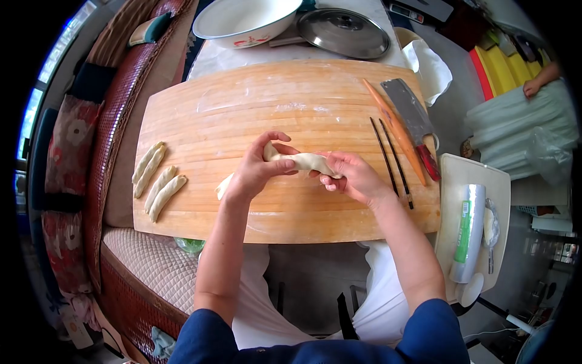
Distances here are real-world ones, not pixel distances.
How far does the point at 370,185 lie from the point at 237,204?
0.233 meters

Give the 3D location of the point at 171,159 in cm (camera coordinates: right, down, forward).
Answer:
(-37.8, -8.9, 44.4)

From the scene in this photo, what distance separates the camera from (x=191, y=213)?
16.57 inches

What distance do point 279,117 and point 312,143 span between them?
10.5 centimetres

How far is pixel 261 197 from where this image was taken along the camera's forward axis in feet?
1.378

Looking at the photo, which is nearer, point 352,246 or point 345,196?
point 345,196

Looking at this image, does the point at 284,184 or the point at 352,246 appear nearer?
the point at 284,184

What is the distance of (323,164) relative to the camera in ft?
1.073

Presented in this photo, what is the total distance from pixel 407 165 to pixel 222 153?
461 millimetres

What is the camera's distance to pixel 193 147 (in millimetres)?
440

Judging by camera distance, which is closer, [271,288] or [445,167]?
[445,167]

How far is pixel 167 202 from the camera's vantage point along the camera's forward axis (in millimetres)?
431

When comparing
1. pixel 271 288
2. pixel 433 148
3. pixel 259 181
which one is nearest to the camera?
pixel 259 181

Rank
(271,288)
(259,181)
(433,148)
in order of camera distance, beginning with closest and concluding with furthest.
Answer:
(259,181)
(433,148)
(271,288)

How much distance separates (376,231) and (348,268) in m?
0.546

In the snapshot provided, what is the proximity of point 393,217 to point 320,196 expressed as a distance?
0.557 feet

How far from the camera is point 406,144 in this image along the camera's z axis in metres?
0.386

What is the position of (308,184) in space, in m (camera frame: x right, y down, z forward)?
(0.015, -0.013, 0.417)

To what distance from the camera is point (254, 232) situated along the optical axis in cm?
41.9

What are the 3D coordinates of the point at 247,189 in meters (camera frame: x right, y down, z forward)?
(-0.090, -0.001, 0.306)

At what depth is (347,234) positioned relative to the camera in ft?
1.326

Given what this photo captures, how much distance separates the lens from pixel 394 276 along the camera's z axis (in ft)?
1.156

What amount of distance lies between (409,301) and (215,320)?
361 mm
